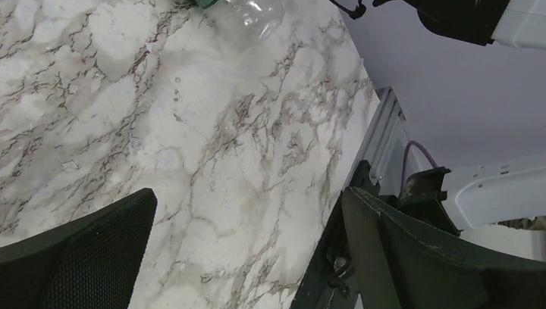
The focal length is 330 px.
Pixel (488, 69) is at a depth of 58.2 cm.
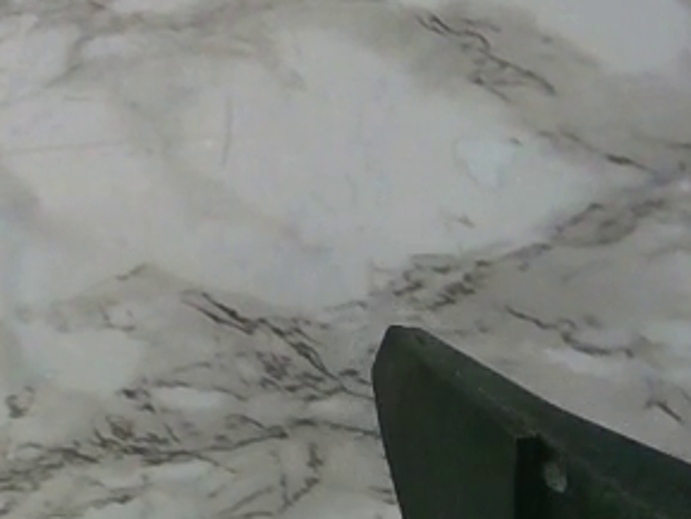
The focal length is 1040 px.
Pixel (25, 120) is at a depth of 28.9 cm.
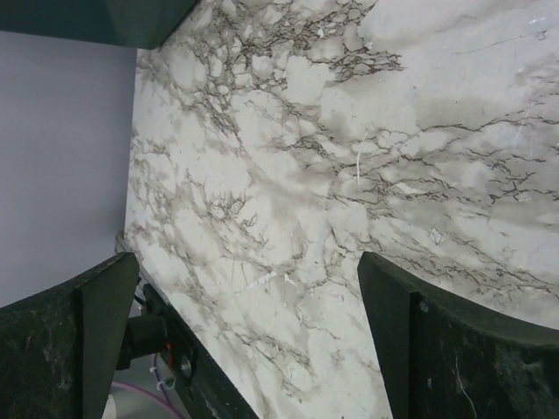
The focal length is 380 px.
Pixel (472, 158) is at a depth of 23.2 cm.
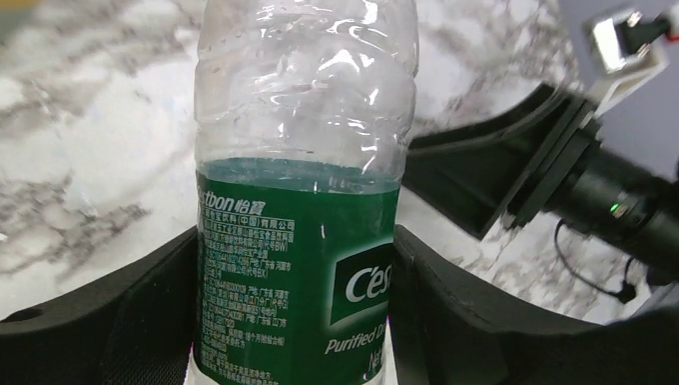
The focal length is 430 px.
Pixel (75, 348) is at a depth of 6.3 cm.
